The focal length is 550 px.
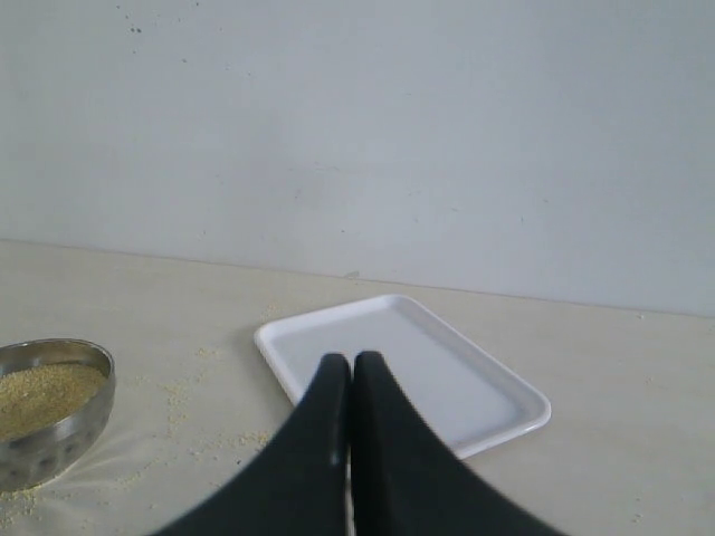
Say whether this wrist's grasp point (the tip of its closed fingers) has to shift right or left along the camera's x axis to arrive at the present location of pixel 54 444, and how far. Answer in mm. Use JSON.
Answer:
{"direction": "left", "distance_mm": 201}

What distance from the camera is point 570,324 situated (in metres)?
0.61

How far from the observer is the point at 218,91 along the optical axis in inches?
26.60

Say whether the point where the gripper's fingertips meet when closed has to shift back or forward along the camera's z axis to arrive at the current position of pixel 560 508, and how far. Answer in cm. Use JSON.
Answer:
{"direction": "forward", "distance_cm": 25.8}

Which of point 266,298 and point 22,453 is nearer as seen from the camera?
point 22,453

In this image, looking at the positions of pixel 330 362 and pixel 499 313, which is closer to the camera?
pixel 330 362

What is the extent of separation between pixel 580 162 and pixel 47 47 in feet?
2.20

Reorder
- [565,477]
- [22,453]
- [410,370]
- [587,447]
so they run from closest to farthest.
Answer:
[22,453]
[565,477]
[587,447]
[410,370]

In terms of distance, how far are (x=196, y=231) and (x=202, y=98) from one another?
188mm

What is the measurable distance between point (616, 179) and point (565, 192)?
0.05m

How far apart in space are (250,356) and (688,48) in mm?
517

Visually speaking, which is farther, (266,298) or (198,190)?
(198,190)

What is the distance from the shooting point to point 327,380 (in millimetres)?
101

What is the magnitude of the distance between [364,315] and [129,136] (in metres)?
0.40

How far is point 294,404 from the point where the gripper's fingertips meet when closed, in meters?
0.38

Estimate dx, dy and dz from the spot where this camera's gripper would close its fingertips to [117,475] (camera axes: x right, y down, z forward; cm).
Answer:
(-17.6, 14.0, 29.3)

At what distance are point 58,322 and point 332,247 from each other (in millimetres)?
333

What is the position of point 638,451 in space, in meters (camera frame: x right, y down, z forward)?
(0.219, 0.160, 0.429)

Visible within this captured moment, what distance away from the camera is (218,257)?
0.78 meters

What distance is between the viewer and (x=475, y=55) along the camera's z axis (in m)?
0.58

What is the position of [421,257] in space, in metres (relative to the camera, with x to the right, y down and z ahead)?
(0.084, 0.016, 0.694)

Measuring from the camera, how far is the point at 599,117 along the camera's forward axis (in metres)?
0.57

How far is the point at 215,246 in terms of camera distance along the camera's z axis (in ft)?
2.54

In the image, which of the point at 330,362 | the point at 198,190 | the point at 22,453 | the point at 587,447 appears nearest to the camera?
the point at 330,362

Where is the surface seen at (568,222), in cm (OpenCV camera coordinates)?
(24.0, -2.5, 62.4)

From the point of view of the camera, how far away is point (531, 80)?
57.3cm

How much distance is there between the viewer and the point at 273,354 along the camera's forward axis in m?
0.55
